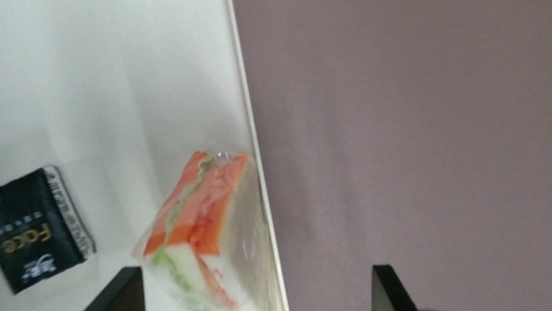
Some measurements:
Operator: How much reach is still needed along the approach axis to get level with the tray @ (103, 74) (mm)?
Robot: 148
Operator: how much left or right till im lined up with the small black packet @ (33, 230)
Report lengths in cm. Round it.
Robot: left by 16
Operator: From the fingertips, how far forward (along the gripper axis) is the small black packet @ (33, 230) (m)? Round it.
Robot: 0.10
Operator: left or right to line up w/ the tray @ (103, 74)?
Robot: left
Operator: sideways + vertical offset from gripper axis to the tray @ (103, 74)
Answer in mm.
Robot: left by 129 / up by 82
